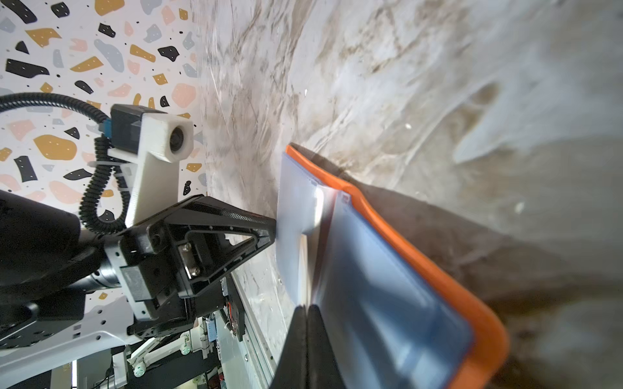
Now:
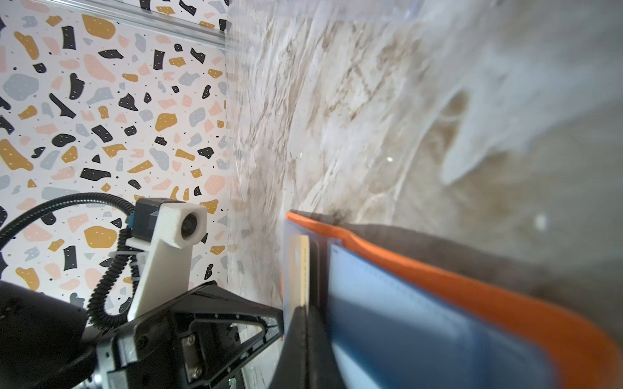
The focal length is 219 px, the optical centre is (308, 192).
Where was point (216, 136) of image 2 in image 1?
[180, 32]
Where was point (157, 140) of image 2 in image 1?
[101, 29]
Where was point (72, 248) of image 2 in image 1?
[24, 158]
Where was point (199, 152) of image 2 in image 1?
[159, 51]
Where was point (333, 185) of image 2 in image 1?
[342, 135]
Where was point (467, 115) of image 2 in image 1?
[492, 107]
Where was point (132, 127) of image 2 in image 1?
[62, 5]
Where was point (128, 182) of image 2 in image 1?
[75, 83]
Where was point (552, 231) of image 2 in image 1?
[525, 215]
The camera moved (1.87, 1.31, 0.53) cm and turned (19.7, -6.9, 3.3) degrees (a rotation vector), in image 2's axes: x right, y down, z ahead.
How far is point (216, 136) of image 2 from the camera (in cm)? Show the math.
Same point in image 1: (180, 32)
Lens distortion: small, but non-square pixels can throw off triangulation
Depth ≈ 66.3 cm
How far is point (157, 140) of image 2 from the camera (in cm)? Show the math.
Same point in image 1: (101, 29)
Lens distortion: small, but non-square pixels can throw off triangulation
Depth ≈ 60.5 cm
